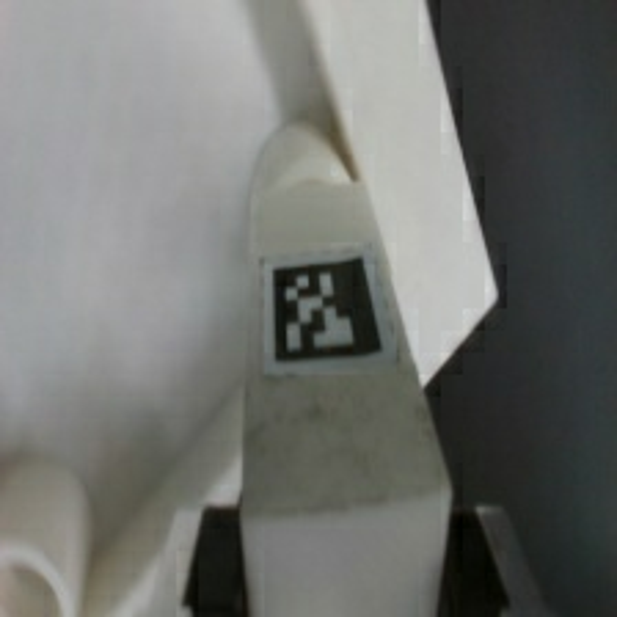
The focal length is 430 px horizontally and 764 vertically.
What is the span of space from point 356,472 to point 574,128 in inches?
5.69

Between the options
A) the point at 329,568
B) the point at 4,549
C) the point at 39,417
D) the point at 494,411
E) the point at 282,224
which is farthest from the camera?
the point at 494,411

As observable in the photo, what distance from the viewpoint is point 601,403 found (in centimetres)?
20.2

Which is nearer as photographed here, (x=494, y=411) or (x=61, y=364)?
(x=61, y=364)

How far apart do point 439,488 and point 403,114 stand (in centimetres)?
7.3

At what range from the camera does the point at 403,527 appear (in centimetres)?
6.6

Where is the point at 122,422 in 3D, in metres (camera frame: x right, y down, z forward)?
(-0.069, 0.024, 0.159)

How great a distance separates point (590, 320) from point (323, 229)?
0.149 metres

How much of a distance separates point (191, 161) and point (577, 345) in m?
0.167

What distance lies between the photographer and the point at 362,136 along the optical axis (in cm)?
12.2

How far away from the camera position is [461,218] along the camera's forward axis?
134mm

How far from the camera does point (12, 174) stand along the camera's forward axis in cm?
13.3

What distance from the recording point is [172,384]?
158 millimetres

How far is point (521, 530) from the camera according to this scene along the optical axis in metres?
0.212

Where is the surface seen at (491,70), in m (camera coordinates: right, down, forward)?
(0.063, -0.046, 0.155)

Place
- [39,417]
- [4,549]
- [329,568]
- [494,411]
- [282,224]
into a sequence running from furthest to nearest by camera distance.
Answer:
[494,411] > [39,417] > [4,549] > [282,224] > [329,568]

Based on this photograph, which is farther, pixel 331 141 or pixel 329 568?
pixel 331 141

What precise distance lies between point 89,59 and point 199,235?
0.043 meters

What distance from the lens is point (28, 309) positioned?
0.144 metres

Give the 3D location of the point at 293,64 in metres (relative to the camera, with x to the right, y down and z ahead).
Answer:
(-0.006, -0.043, 0.139)

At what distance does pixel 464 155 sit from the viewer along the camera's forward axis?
160 millimetres

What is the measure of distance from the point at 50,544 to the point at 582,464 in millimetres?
223

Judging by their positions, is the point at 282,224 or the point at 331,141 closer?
the point at 282,224
